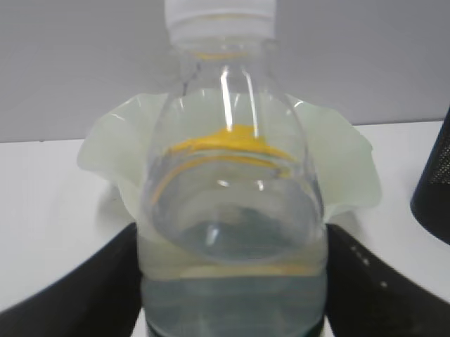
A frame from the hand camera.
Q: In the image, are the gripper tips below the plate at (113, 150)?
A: yes
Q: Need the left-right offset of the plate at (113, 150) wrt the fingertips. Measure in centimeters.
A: left: 8.7 centimeters
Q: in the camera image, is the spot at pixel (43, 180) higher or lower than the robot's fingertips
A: higher
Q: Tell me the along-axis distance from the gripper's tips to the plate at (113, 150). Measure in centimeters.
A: 14.3 centimeters
